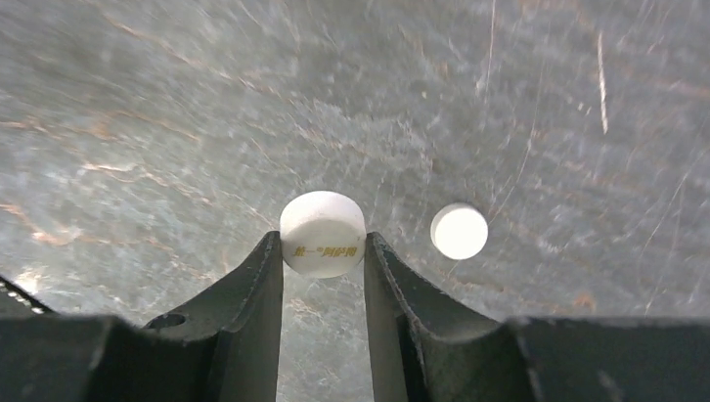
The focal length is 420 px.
Could you estimate how far pixel (155, 306) is from the camera (cm)? No need to be exact. Reply in plain English. Answer: Approximately 31 cm.
I'd like to know the distance between pixel (697, 126) and pixel (580, 157). I need it in cm. No need to be exact. Reply in plain English. Answer: About 9 cm apart.
quick q: pixel (288, 168) under 13 cm from the cam? Answer: No
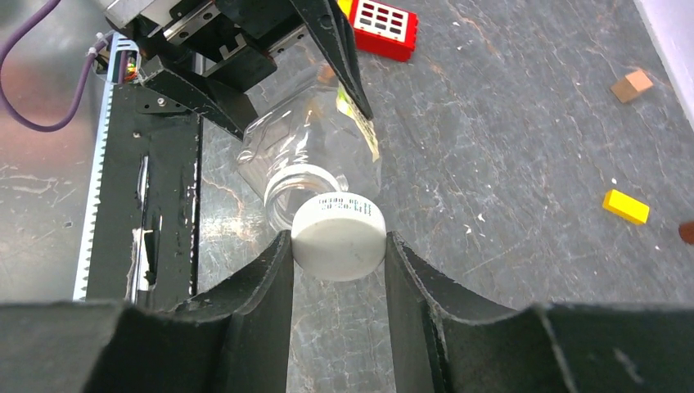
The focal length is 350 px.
Could you estimate how far pixel (345, 101) is from the camera (cm)? No need to be exact. Reply in plain English. Answer: Approximately 22 cm.
I'd like to know the distance between pixel (479, 166) and pixel (411, 18). I need it in cm. No need to be exact. Reply in plain English. Answer: About 23 cm apart.
quick q: pixel (272, 124) under 10 cm from the cam? Answer: No
